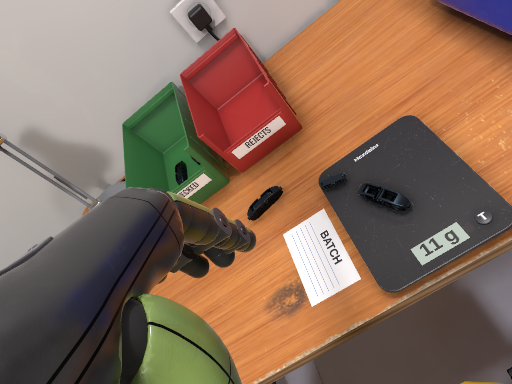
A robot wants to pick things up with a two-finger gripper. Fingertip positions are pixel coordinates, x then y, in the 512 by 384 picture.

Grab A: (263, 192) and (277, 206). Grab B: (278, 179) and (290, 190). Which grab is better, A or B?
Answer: A

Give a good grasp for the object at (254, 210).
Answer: [[256, 197], [276, 211]]

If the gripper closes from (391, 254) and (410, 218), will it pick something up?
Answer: No

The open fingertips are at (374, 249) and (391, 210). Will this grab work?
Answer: No

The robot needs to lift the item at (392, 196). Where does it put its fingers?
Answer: [[376, 210], [391, 185]]

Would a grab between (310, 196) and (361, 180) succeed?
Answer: No

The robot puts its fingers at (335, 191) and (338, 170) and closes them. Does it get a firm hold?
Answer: Yes

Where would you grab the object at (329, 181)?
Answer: [[334, 170], [334, 193]]

